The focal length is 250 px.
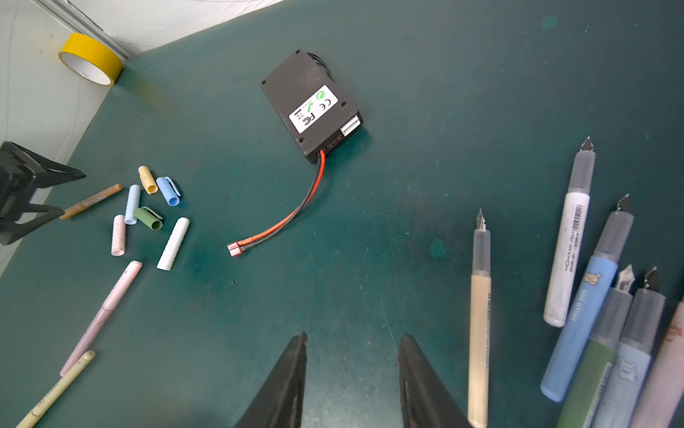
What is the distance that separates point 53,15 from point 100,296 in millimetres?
608

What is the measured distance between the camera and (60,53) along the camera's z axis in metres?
0.533

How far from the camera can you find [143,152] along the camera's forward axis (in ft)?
1.408

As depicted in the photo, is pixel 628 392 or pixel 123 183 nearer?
pixel 628 392

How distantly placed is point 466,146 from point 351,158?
0.345 ft

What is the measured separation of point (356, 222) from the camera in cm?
22.7

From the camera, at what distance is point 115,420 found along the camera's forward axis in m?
0.262

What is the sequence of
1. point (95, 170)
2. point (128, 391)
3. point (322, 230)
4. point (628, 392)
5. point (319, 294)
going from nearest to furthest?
1. point (628, 392)
2. point (319, 294)
3. point (322, 230)
4. point (128, 391)
5. point (95, 170)

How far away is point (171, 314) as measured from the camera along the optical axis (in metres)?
0.279

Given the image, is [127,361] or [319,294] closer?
[319,294]

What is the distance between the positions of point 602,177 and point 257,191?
0.984 feet

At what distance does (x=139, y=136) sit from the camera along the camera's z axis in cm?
45.4

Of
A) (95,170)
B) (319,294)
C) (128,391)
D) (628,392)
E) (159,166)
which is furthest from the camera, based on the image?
(95,170)

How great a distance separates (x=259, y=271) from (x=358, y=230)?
0.352ft

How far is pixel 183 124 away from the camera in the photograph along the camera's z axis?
40.8 centimetres

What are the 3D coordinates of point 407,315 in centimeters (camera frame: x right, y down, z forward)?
(4.8, 6.9, 18.5)

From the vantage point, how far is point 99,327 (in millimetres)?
312

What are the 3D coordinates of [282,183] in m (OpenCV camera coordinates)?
(-0.064, -0.032, 0.279)

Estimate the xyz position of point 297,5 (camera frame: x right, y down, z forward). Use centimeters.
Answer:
(-7.0, -31.5, 39.6)

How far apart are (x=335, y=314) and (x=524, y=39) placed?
0.933ft

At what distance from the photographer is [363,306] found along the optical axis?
0.200m

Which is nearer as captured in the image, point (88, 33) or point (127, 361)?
point (127, 361)

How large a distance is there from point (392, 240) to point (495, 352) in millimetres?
96
